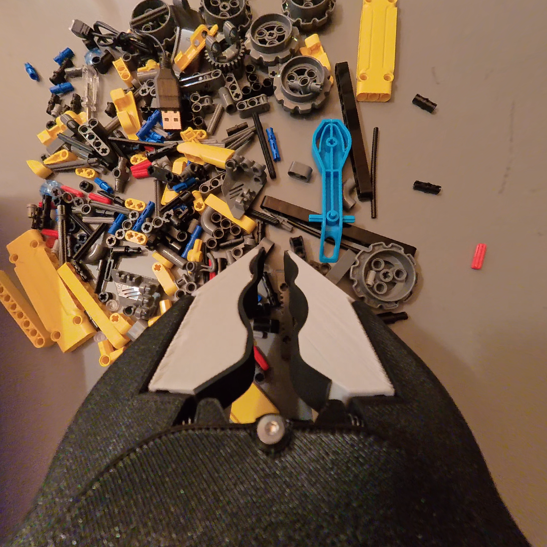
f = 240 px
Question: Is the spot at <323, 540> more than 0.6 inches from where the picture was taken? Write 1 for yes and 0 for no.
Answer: 1

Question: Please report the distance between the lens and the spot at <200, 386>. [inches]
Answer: approximately 2.5 inches

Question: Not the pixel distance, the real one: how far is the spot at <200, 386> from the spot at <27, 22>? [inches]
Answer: approximately 13.6 inches

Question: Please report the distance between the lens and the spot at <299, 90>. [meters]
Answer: approximately 0.165 meters

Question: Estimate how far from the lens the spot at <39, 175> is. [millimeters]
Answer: approximately 179 millimeters

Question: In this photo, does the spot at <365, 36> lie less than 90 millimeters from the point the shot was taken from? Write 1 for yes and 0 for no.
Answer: 0

